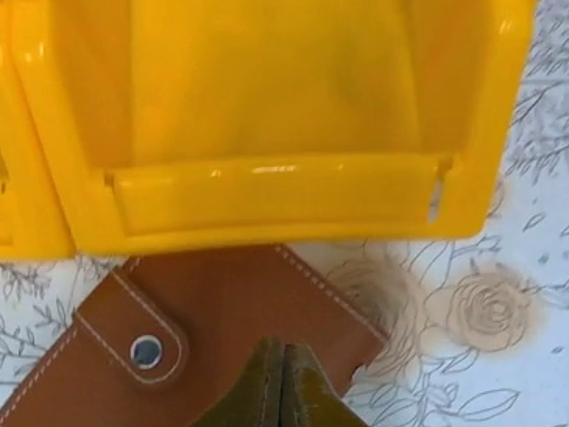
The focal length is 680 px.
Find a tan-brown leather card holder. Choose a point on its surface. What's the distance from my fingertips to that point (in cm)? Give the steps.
Where the fingertips would meet: at (283, 357), depth ≈ 14.9 cm
Tan-brown leather card holder: at (141, 367), depth ≈ 20.0 cm
Forward = object depth − fingertip depth = 20.0 − 14.9 = 5.1 cm
Right of the fingertips ≈ -4.3 cm
Down from the fingertips ≈ 0.9 cm
Distance = √(forward² + right² + down²) = √(5.1² + (-4.3)² + 0.9²) = 6.7 cm
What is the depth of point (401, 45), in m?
0.23
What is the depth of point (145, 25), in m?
0.23
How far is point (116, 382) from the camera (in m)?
0.20
